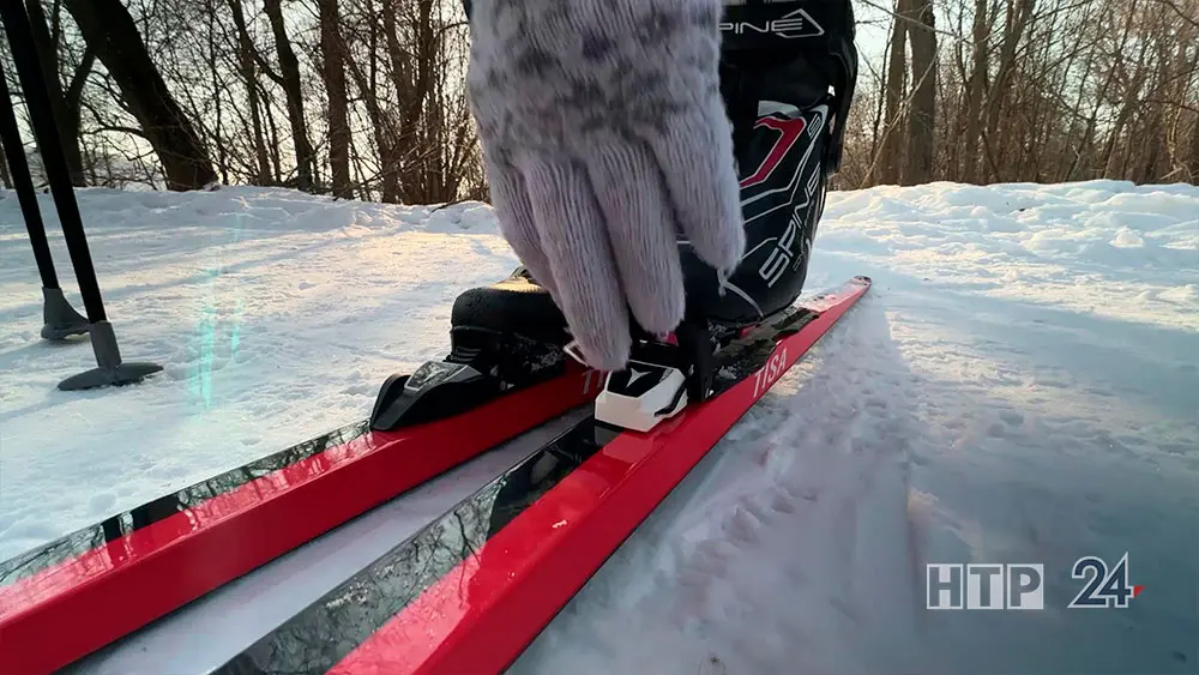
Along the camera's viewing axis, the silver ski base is 13.3 inches out.
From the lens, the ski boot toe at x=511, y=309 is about 14.7 inches away.
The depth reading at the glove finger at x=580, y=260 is 10.0 inches.
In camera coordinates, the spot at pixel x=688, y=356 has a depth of 14.0 inches.
